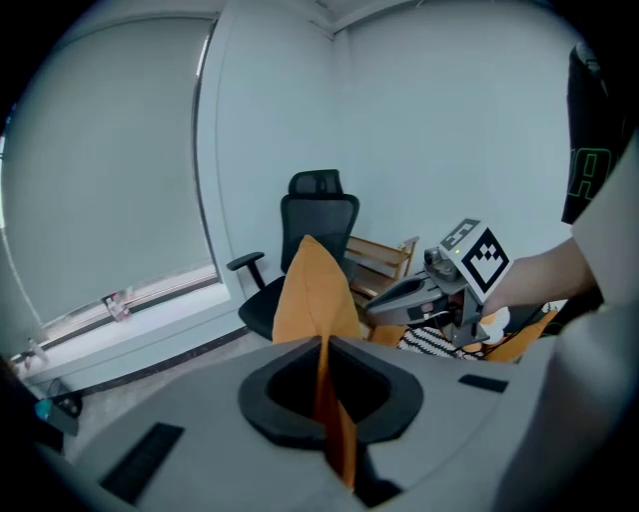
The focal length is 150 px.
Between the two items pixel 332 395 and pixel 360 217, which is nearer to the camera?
pixel 332 395

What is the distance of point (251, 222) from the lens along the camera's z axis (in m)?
0.842

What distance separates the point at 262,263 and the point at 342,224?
1.903 ft

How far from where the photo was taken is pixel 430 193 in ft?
2.509

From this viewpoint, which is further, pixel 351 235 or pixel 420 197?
pixel 351 235

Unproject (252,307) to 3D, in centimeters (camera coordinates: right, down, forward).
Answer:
(-36.6, 26.4, 73.7)

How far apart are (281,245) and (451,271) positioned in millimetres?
976

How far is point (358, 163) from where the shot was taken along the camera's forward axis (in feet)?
3.428

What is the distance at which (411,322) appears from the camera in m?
0.170

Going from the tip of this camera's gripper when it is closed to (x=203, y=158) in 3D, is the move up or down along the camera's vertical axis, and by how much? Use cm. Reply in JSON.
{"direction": "up", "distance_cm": 55.2}

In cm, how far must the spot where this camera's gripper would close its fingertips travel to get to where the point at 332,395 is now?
5.8

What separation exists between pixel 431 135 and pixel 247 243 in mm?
1306

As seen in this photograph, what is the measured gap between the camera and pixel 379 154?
2.977ft

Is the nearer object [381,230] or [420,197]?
[420,197]

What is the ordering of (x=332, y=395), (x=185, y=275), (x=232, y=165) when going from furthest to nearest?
(x=185, y=275) > (x=232, y=165) > (x=332, y=395)

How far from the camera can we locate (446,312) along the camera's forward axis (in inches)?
6.14

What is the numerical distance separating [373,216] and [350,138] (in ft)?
2.184

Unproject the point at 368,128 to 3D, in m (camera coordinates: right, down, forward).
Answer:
(0.351, -0.955, 0.881)

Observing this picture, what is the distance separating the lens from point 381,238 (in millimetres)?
1110

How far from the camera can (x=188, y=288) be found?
0.890m

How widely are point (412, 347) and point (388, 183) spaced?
1003 mm

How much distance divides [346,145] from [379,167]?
364 millimetres

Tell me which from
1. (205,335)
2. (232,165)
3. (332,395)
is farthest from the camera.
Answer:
(205,335)

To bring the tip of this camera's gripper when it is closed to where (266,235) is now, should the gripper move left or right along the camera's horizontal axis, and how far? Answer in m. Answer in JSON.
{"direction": "left", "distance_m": 0.362}

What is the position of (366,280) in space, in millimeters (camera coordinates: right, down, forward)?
(319, 158, 1019)

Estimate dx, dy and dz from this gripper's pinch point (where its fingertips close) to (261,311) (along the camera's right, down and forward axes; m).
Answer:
(-0.315, 0.221, 0.607)

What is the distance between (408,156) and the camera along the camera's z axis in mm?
778
